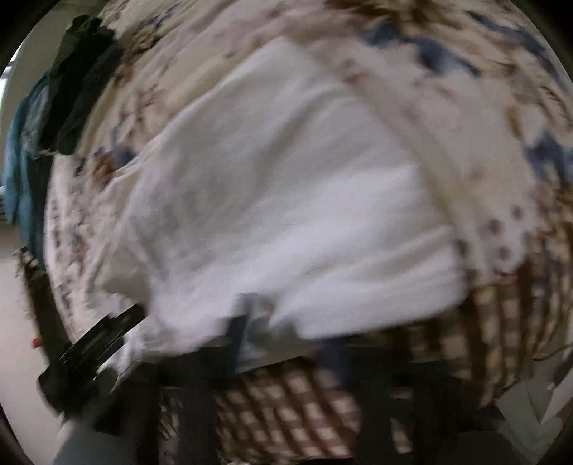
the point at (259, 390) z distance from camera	16 cm
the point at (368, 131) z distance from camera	9 cm
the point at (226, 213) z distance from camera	14 cm
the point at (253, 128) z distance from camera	11 cm
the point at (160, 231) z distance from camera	16 cm
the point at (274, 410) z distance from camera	15 cm
